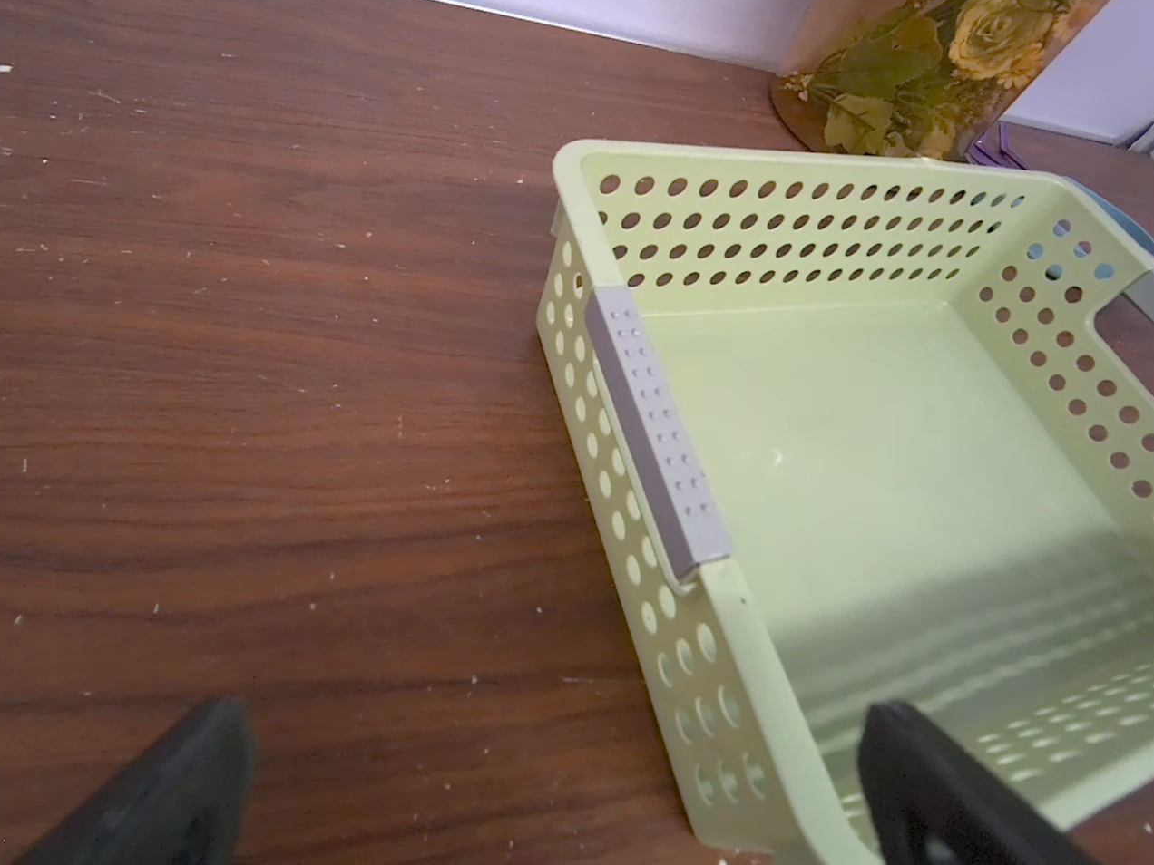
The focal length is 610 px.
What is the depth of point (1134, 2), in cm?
56.2
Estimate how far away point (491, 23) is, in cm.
44.2
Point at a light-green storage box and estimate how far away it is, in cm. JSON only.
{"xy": [905, 500], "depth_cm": 27.7}
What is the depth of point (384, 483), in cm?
22.0
